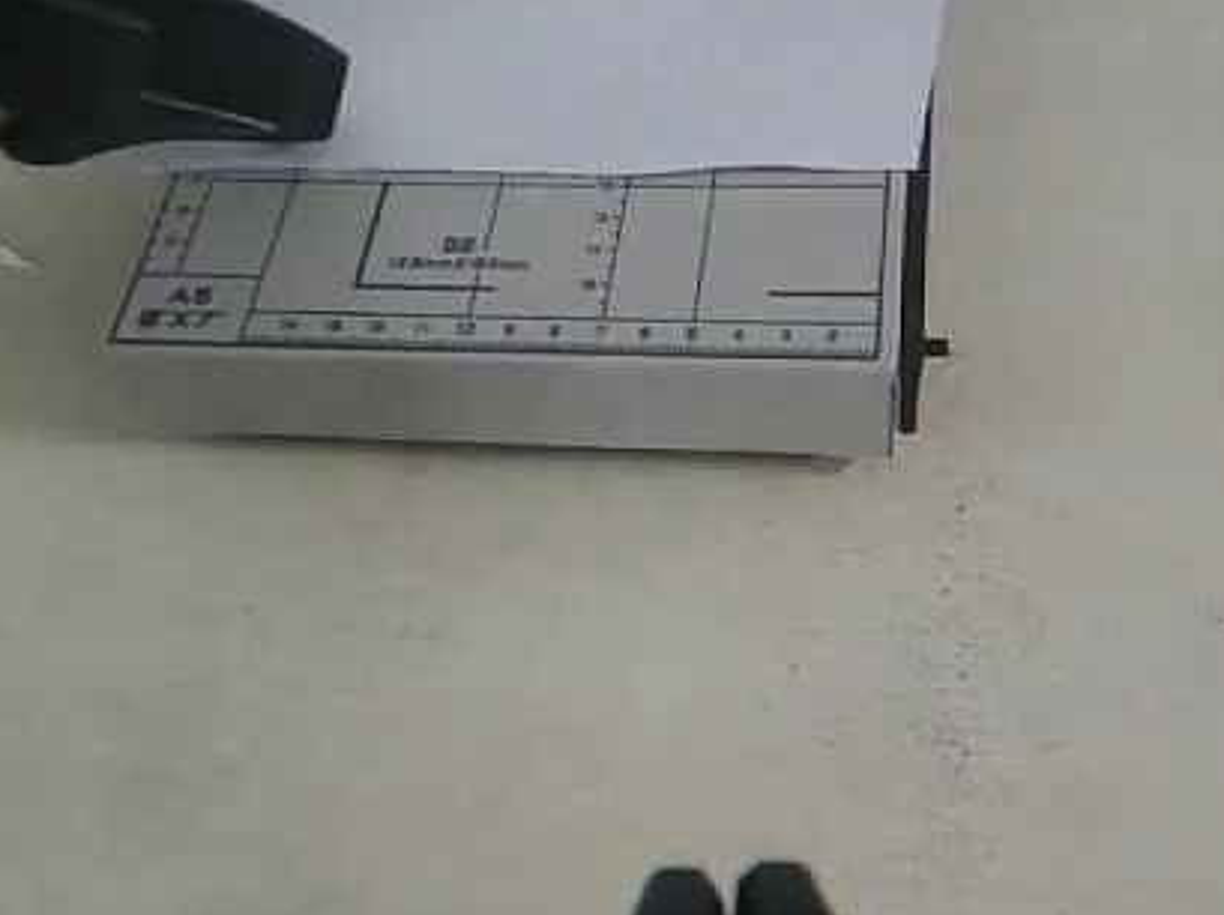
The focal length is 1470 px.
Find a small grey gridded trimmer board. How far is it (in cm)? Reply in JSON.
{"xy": [716, 309], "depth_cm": 31.9}
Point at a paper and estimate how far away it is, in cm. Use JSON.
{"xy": [597, 49], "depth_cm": 36.5}
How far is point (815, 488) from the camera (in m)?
0.34
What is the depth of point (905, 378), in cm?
32.6
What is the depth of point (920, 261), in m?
0.34
